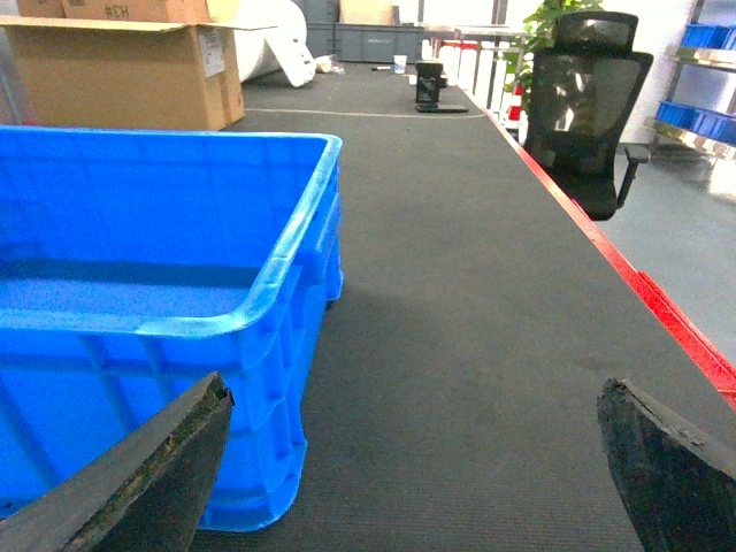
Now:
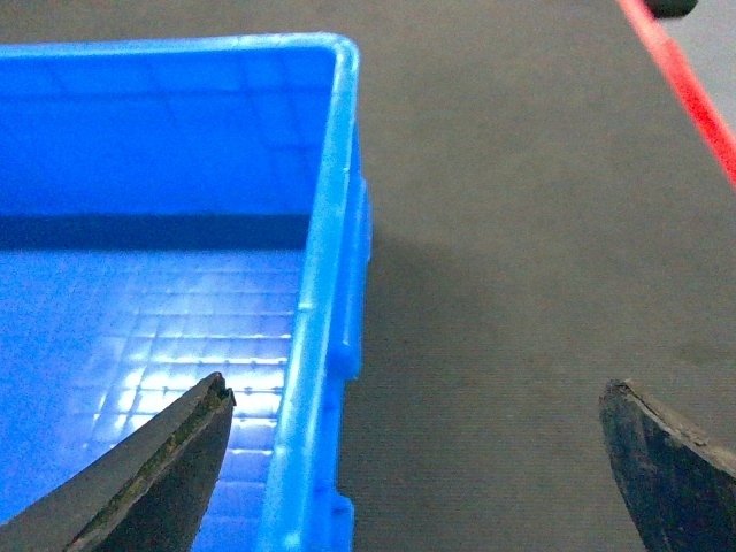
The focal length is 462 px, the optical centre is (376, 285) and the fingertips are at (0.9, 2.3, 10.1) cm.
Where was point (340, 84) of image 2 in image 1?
[327, 154]
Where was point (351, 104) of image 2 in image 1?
[331, 166]
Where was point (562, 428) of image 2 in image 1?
[485, 405]
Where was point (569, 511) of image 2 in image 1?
[487, 458]
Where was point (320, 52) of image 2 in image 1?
[318, 140]
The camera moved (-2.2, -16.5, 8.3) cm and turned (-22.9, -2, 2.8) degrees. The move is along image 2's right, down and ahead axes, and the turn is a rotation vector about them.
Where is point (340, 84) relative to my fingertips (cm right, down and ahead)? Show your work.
In image 1: (327, 154)
Lens distortion: small
With the camera's turn undone = (327, 154) rotated by (22.9, 2, -2.8) degrees = (321, -81)
Disparity in y = -81 - 84 = -165 px
Pixels from centre = -81 - 285 = -366 px
Depth = (focal length * move down - pixels from centre * move ahead) / disparity = (462 * (-16.5) - (-366) * 8.3) / (-165) = (-7623 - (-3037.8)) / (-165) = -4585.2 / (-165) = 27.8 cm
Right of the camera = (x - centre x) * depth / focal length = (340 - 376) * 27.8 / 462 = -2.2 cm
Down from the camera = (y - centre y) * depth / focal length = (84 - 285) * 27.8 / 462 = -12.1 cm
Offset = (right, down, depth) - fingertips = (-2.2, -12.1, 27.8) - (0.9, 2.3, 10.1) = (-3.1, -14.4, 17.7) cm
Between the fingers? no
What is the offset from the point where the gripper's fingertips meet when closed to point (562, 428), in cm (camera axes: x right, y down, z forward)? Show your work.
In image 1: (485, 405)
Lens distortion: small
With the camera's turn undone = (485, 405) rotated by (22.9, 2, -2.8) degrees = (501, 212)
Disparity in y = 212 - 428 = -216 px
Pixels from centre = 212 - 285 = -73 px
Depth = (focal length * move down - pixels from centre * move ahead) / disparity = (462 * (-16.5) - (-73) * 8.3) / (-216) = (-7623 - (-605.9)) / (-216) = -7017.1 / (-216) = 32.5 cm
Right of the camera ≈ 13.2 cm
Down from the camera ≈ 10.2 cm
Offset = (right, down, depth) - fingertips = (13.2, 10.2, 32.5) - (0.9, 2.3, 10.1) = (12.3, 7.9, 22.4) cm
Between the fingers? no
